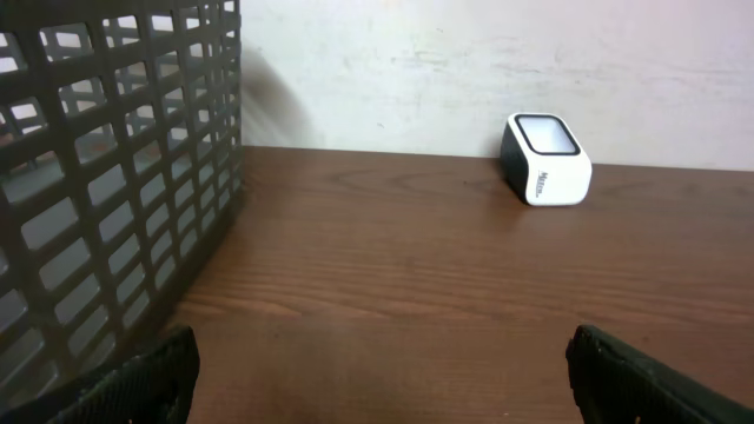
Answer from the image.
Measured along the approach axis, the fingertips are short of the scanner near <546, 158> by 38.0 cm.
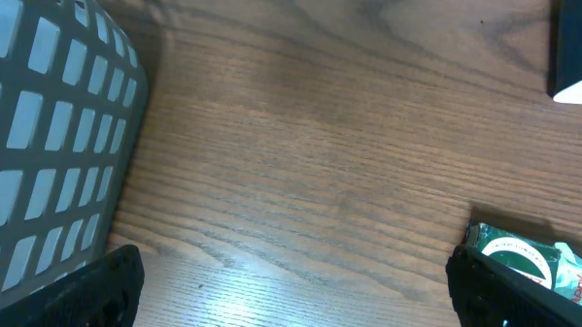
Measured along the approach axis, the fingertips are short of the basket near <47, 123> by 7.4 cm.
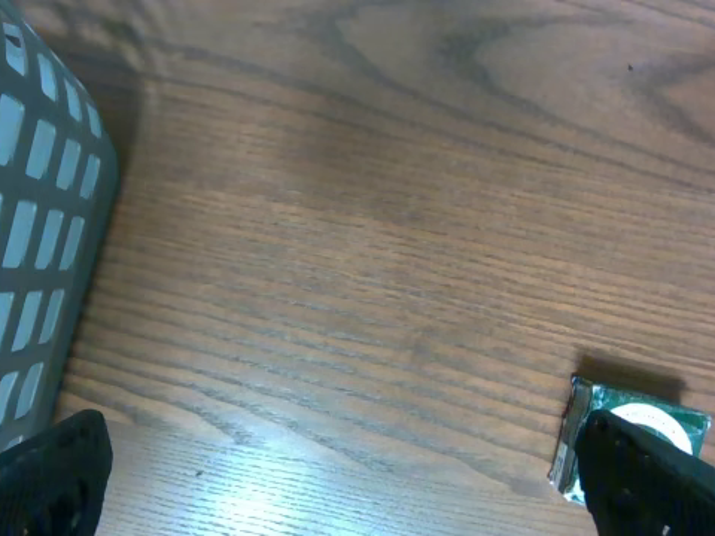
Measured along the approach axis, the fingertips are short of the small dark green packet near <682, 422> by 11.7 cm.
